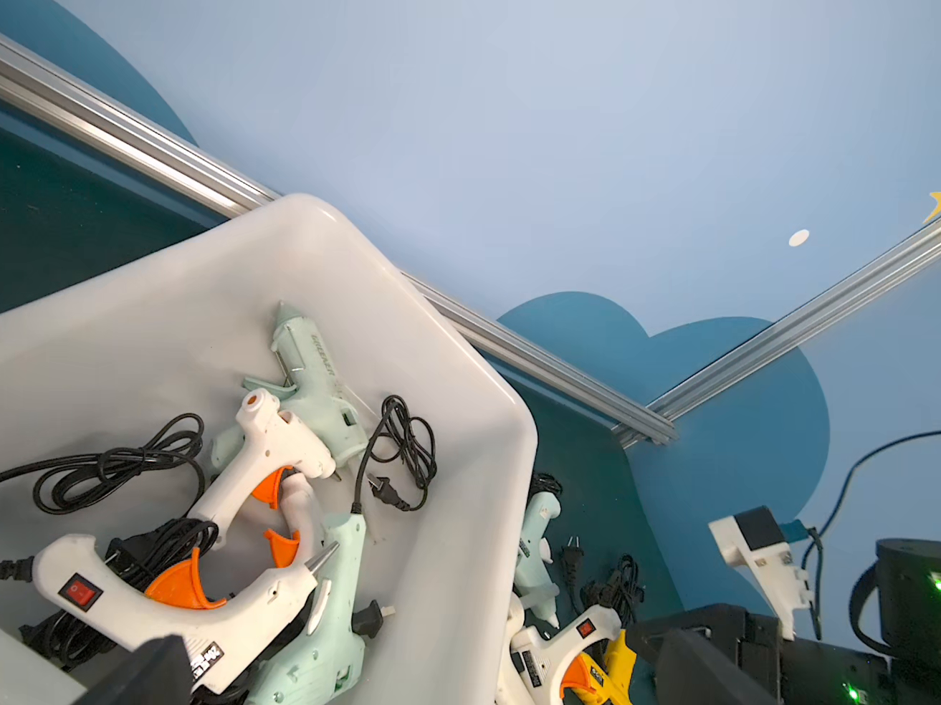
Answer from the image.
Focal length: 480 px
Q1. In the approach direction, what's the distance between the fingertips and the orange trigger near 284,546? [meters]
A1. 0.180

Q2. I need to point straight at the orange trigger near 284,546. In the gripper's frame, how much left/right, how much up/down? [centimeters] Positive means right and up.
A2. [-10.0, -16.3]

